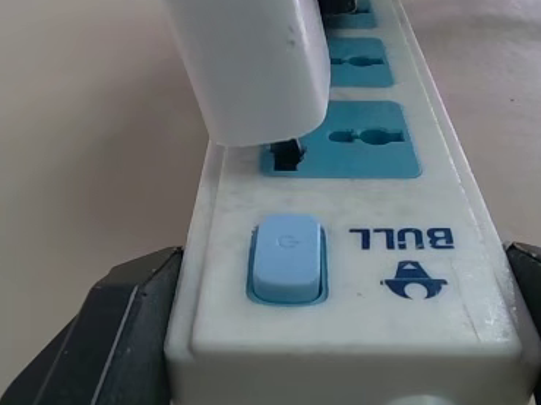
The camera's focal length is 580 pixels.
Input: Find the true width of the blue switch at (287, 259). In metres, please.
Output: 0.012 m
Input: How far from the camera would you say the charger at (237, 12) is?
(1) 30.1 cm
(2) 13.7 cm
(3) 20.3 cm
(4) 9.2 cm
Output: (4) 9.2 cm
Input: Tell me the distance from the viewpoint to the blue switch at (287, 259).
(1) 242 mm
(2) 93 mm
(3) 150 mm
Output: (2) 93 mm
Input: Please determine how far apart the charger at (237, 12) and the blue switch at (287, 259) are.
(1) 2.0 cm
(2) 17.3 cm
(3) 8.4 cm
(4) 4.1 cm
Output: (4) 4.1 cm
